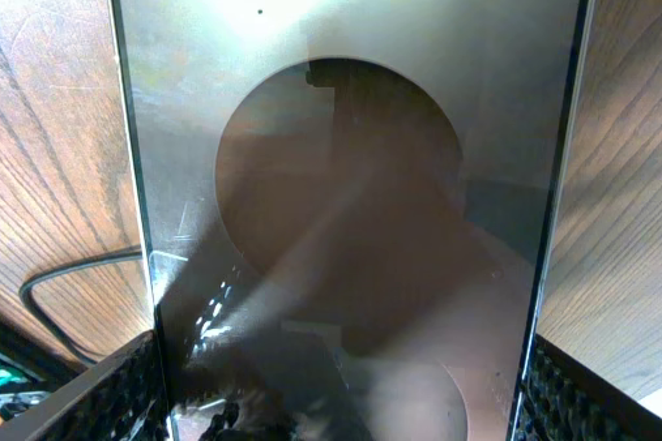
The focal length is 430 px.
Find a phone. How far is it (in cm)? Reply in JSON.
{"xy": [350, 97], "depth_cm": 7.7}
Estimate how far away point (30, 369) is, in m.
0.373
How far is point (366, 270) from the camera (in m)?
0.088
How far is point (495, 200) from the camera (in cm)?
8.2
